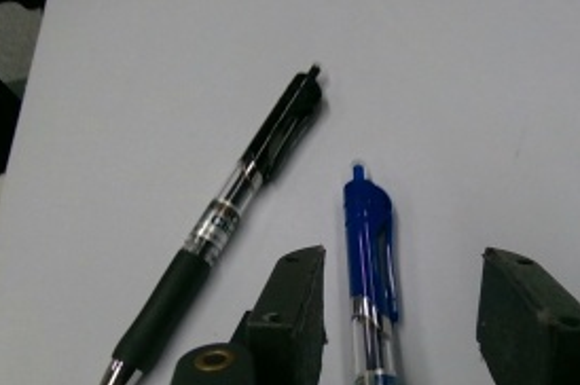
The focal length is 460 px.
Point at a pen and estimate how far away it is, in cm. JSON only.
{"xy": [138, 350], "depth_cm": 13.7}
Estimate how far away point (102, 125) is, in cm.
19.9
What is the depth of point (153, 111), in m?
0.200
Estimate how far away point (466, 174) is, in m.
0.166
